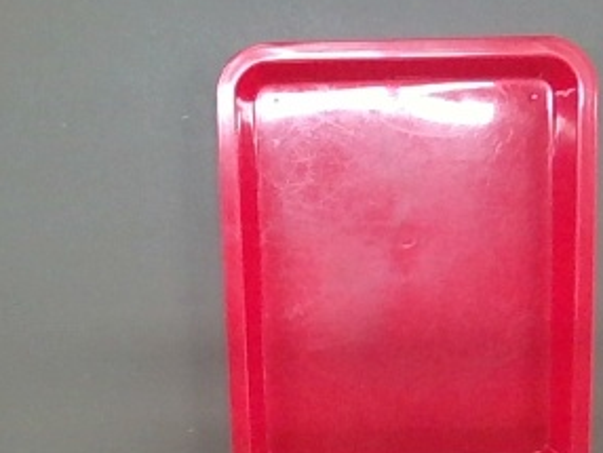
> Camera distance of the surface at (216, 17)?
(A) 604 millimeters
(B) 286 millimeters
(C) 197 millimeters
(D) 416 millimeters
A
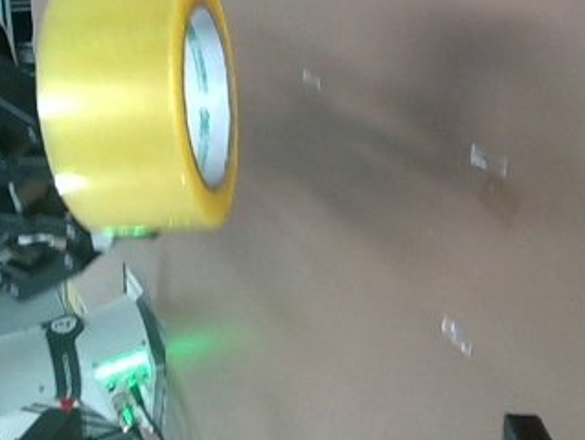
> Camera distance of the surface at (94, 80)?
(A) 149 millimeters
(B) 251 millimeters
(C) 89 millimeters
B
